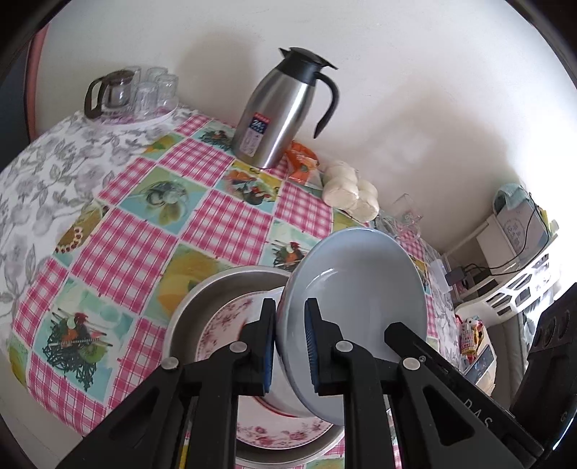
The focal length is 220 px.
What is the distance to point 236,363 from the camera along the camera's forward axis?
2.64 inches

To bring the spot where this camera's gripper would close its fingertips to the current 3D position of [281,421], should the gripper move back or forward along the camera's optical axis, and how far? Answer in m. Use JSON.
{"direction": "forward", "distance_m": 0.054}

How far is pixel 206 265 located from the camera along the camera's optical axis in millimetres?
291

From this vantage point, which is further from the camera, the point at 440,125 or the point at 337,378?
the point at 440,125

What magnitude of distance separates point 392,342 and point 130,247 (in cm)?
31.7

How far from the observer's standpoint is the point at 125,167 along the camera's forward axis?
30.2 cm

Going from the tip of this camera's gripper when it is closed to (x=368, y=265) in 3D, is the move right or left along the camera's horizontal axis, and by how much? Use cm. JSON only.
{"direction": "right", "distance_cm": 5.7}

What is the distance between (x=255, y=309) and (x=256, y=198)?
228 mm

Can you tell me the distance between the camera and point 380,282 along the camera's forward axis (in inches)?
5.87

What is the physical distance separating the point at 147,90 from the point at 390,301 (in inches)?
22.60

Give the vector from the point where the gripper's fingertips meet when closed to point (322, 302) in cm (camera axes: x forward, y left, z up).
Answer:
(1.0, -2.3, -0.1)

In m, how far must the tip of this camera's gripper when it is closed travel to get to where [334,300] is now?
0.035

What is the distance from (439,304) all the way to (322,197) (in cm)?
46.4

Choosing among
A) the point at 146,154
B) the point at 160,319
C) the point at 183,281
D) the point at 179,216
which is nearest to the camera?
the point at 160,319

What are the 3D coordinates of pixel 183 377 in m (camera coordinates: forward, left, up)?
(0.061, 0.036, -0.045)

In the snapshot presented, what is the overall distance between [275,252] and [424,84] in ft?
1.850

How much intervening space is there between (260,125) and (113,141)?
0.318m

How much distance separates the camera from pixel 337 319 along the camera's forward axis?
143 mm

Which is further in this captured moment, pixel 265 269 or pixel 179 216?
pixel 179 216

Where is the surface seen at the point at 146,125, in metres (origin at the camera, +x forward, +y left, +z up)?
(0.375, 0.325, 0.283)

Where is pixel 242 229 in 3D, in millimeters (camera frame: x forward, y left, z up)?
(355, 73, 31)

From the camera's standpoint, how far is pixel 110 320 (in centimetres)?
18.8

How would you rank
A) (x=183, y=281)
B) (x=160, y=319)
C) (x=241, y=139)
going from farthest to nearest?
(x=241, y=139) → (x=183, y=281) → (x=160, y=319)

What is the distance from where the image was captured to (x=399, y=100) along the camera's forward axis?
0.423m

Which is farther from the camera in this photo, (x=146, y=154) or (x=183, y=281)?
(x=146, y=154)

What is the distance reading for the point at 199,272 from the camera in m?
0.281

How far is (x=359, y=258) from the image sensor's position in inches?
5.69
